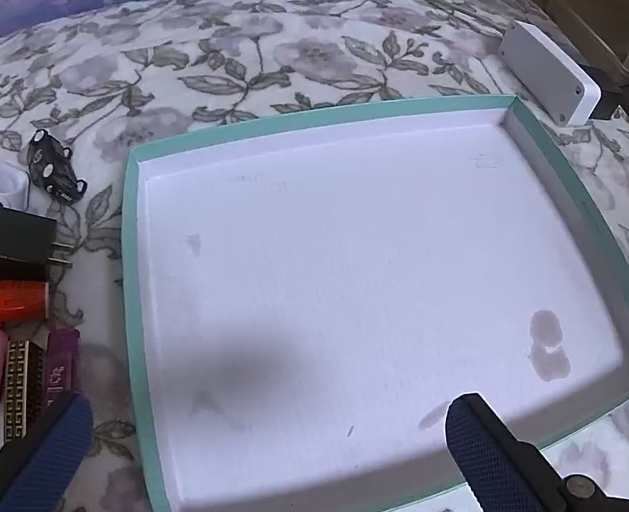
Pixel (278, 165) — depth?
About 28.1 cm from the camera.
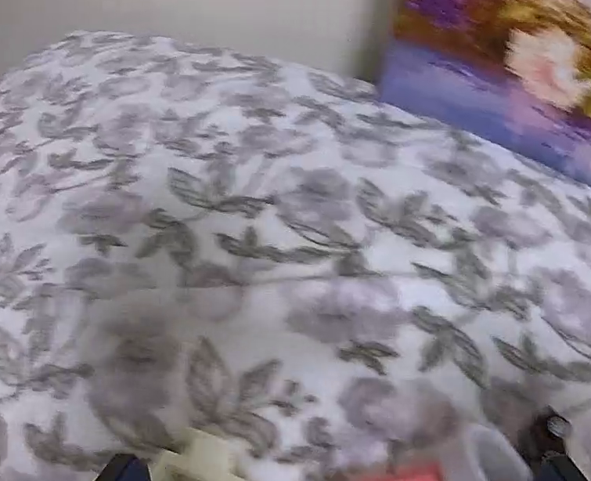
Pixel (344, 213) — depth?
About 36.5 cm from the camera.
